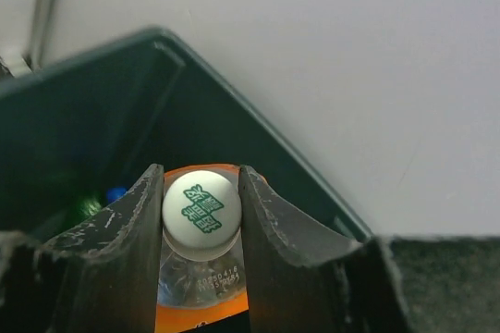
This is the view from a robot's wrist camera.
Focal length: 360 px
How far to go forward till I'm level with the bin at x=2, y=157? 3.8 inches
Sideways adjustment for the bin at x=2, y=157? 6.8 inches to the left
